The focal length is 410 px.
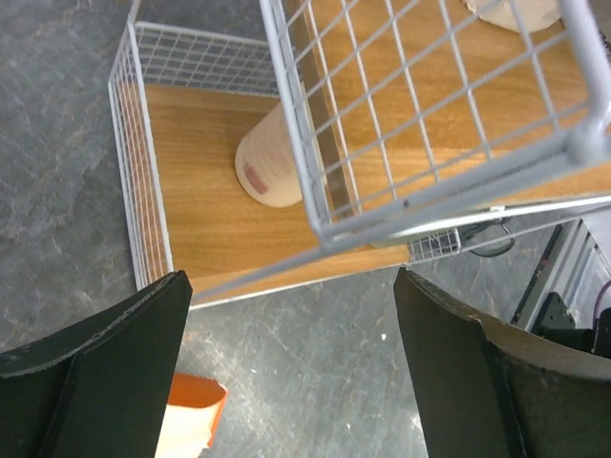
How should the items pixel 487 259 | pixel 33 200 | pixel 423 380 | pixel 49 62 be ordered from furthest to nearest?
pixel 487 259
pixel 49 62
pixel 33 200
pixel 423 380

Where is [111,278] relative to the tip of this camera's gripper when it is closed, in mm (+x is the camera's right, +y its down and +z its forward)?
(-142, 18, 159)

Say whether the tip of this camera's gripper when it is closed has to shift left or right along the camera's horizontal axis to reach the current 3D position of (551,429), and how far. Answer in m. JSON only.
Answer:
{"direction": "right", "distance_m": 0.041}

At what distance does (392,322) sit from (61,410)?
41.9 centimetres

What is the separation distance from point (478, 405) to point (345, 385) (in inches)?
13.39

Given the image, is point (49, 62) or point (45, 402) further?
point (49, 62)

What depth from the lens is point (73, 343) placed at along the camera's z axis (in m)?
0.08

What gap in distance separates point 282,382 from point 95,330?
0.986ft

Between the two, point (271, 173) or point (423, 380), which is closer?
point (423, 380)

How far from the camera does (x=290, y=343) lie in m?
0.38

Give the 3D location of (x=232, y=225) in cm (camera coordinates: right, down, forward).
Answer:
(-6.5, -0.3, 36.3)

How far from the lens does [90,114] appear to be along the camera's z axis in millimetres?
327

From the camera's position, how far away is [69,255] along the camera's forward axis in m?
0.30

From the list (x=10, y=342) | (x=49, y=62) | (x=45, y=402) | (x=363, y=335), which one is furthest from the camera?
(x=363, y=335)

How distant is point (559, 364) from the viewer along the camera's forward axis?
0.07 metres

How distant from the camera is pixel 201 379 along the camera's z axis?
313mm

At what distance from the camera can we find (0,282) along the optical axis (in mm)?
269

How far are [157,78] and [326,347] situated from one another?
29.3 cm

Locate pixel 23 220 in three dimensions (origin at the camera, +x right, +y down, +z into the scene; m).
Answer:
(-0.200, -0.006, 0.285)

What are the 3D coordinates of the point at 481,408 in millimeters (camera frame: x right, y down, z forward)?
(35, 36, 82)

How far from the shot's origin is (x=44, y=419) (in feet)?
0.20

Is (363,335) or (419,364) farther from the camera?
(363,335)

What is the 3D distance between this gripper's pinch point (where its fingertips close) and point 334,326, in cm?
27.7

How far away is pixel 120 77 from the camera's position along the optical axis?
322 mm

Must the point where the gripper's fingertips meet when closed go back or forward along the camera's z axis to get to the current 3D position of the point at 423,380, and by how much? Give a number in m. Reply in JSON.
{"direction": "back", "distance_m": 0.031}

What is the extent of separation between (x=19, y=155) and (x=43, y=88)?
5.8 centimetres

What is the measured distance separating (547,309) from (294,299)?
443 millimetres
